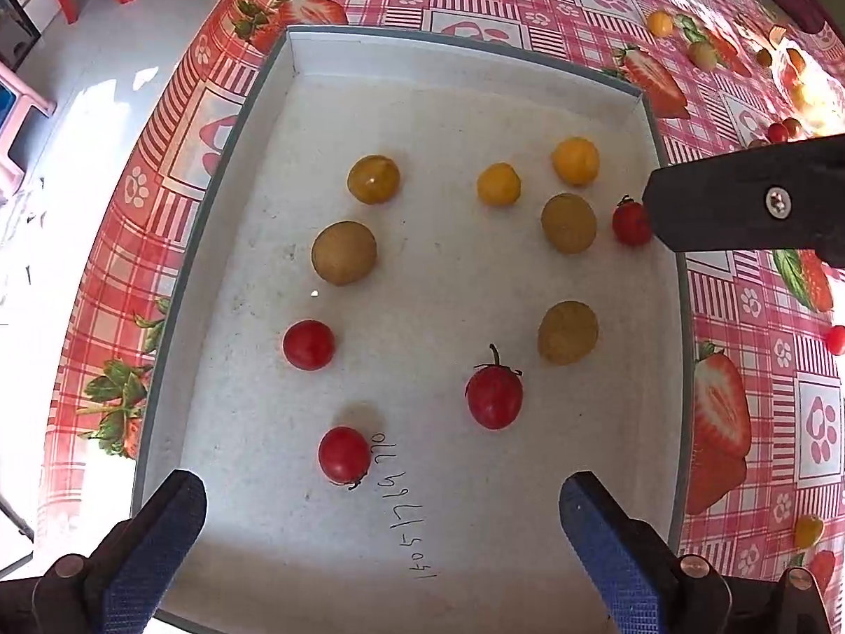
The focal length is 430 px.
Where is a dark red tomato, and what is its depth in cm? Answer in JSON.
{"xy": [492, 391], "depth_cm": 15.7}
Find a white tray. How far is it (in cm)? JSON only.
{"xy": [298, 565], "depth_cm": 15.6}
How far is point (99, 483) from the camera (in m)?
0.147
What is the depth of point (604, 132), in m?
0.206
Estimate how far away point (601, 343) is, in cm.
17.7
